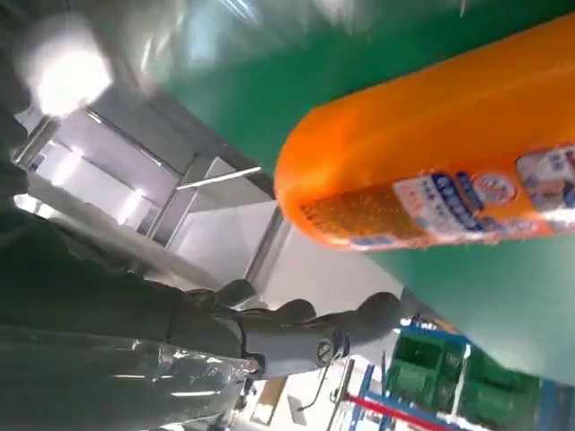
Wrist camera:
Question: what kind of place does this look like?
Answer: it looks like a brightly lit indoor work area, maybe a workshop or warehouse.

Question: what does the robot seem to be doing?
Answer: reaching towards an item, probably to pick it up

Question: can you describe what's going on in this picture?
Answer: a dark robotic hand with jointed fingers reaches in from the left, with clear plastic around its lower part. an orange container with printed labels is on a green surface in front of it. behind them there's a bright indoor space with overhead lights, green bins and blue and red bars.

Question: closest to cam between the spot at pixel column 312, row 232 and the spot at pixel column 484, row 71?
Answer: spot at pixel column 484, row 71

